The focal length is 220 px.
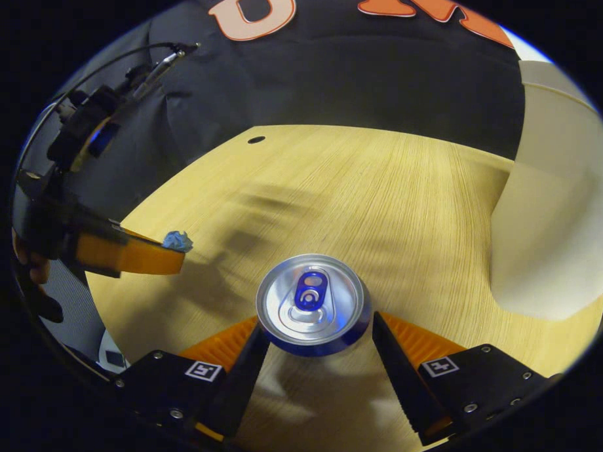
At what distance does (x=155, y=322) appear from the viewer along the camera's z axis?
0.680ft

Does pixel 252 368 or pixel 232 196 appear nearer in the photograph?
pixel 252 368

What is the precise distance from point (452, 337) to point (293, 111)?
640 mm

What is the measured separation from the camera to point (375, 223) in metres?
0.264

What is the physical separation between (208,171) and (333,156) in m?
0.299

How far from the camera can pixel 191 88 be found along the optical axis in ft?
1.672

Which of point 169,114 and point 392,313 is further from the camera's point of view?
point 169,114

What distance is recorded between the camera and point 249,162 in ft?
1.472

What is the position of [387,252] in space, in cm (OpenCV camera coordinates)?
(9.9, 3.5, 22.9)

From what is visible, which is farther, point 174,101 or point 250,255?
point 174,101

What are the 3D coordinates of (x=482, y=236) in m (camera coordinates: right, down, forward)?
(0.244, 0.016, 0.209)

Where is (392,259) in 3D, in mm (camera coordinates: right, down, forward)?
(103, 44, 221)

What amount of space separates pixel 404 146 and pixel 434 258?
1.029ft

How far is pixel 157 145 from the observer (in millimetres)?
565

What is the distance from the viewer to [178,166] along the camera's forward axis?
2.278 feet

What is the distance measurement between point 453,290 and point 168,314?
34.8 cm

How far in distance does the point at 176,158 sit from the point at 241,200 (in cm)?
56.2

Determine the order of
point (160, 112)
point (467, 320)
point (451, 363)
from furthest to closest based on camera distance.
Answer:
1. point (160, 112)
2. point (467, 320)
3. point (451, 363)

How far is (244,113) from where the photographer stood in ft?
1.903

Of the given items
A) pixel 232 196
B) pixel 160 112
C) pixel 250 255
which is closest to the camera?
pixel 250 255

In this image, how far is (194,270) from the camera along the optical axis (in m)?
0.261

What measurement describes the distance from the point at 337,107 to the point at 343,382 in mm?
594

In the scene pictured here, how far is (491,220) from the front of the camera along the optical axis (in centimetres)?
21.7
